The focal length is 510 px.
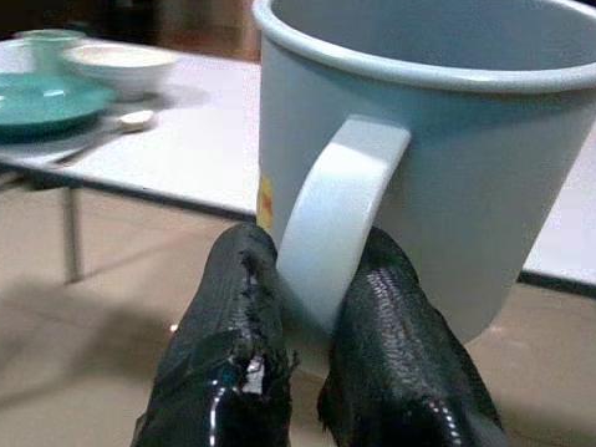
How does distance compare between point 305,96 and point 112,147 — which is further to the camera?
point 112,147

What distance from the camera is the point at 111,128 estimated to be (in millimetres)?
615

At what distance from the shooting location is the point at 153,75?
27.31 inches

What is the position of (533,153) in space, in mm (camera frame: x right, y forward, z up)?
(43, 96, 13)

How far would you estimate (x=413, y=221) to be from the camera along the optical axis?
10.2cm

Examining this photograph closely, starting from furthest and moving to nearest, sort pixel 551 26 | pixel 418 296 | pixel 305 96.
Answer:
pixel 551 26 → pixel 305 96 → pixel 418 296

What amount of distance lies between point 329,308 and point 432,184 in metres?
0.04

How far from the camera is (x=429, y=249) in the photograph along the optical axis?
108 mm

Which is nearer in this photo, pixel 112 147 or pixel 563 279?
pixel 563 279

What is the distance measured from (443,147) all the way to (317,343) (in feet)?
0.14

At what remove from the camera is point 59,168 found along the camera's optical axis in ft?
1.64

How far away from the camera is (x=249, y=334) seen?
0.199 ft

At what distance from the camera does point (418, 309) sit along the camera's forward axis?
0.07 meters

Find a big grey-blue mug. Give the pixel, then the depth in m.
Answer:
(449, 147), 0.091 m

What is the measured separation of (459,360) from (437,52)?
0.353 feet

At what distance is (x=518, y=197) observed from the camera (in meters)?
0.10

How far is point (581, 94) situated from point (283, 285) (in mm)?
63

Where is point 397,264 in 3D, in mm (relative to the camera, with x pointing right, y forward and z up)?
(14, 76, -6)
